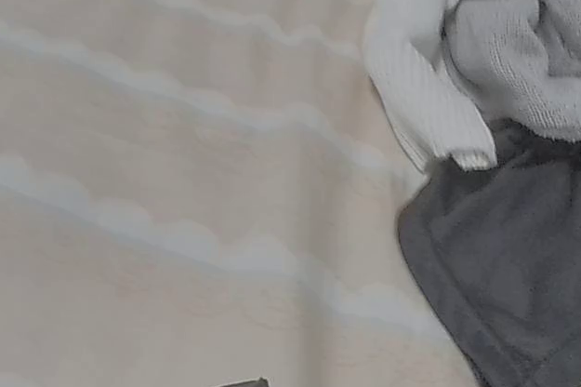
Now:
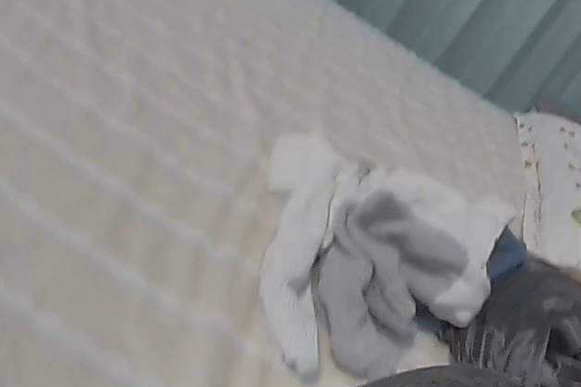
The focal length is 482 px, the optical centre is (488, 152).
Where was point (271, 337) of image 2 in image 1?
[400, 130]
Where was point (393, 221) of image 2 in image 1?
out of view
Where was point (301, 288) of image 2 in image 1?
[433, 56]
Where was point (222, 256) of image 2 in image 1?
[298, 41]
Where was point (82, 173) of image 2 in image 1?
out of view
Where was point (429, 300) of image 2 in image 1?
out of view
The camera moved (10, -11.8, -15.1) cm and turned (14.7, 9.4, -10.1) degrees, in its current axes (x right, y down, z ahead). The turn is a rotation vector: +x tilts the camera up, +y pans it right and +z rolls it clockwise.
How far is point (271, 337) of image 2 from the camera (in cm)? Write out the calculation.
Same point in image 1: (400, 130)
Lens distortion: too large to triangulate
Estimated depth: about 38.1 cm
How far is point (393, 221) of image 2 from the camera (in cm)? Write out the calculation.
Same point in image 1: out of view, so can't triangulate
Estimated depth: about 47.5 cm
